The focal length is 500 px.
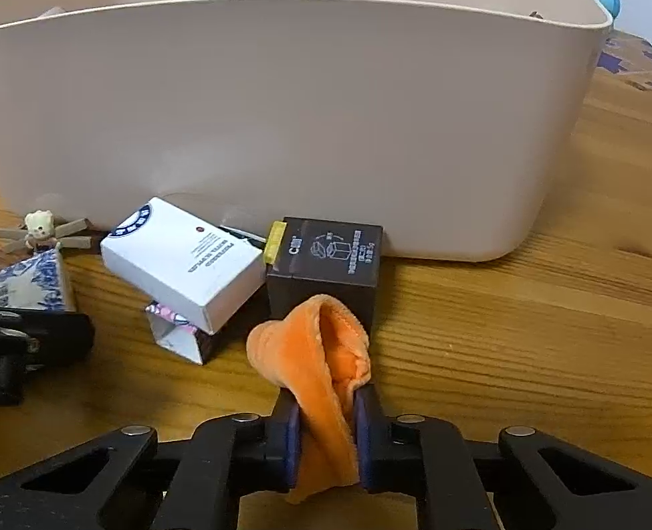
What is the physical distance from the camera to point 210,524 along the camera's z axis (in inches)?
2.36

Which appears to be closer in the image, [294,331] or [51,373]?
[294,331]

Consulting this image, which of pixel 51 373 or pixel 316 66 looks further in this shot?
pixel 51 373

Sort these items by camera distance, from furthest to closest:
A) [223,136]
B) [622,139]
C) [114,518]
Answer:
[622,139], [223,136], [114,518]

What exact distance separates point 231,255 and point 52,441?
98mm

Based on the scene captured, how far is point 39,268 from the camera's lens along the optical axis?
184 mm

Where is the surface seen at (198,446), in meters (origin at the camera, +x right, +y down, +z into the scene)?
(-0.023, 0.032, 0.083)

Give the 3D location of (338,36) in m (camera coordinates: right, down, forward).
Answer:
(0.003, -0.067, 0.135)

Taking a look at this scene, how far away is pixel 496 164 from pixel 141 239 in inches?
5.17

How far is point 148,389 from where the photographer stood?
0.174 m

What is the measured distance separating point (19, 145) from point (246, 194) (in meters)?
0.107

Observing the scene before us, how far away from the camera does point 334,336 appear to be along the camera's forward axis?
0.142 metres

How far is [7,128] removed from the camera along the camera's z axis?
0.178m

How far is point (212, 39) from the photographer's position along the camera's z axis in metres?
0.139

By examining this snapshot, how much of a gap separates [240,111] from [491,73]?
82mm

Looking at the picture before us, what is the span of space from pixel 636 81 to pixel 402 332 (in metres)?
0.405

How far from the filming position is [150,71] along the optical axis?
14.9 cm

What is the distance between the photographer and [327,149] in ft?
0.552

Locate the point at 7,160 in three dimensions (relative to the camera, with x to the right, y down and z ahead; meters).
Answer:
(-0.148, -0.049, 0.194)

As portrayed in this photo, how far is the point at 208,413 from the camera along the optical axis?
0.168 meters

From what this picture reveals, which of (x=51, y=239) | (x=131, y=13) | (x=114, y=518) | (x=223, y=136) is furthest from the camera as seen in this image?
(x=51, y=239)

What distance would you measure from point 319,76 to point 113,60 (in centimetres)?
7.0
